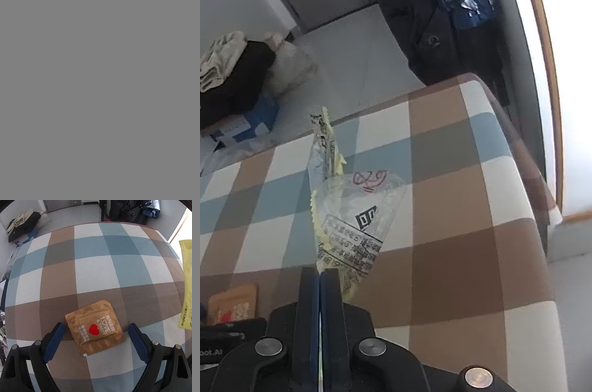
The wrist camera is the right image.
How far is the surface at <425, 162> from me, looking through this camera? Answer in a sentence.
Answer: The camera depth at the surface at <425, 162> is 31.0 cm.
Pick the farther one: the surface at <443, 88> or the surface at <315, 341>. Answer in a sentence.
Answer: Between the surface at <443, 88> and the surface at <315, 341>, the more distant from the lens is the surface at <443, 88>.
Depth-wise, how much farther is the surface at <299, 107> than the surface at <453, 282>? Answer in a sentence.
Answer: The surface at <299, 107> is farther from the camera than the surface at <453, 282> by 130.9 cm.
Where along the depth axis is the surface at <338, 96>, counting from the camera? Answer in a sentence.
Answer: The surface at <338, 96> sits 144.2 cm from the camera.
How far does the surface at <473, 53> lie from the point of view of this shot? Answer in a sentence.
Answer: From the look of it, the surface at <473, 53> is 49.2 cm from the camera.
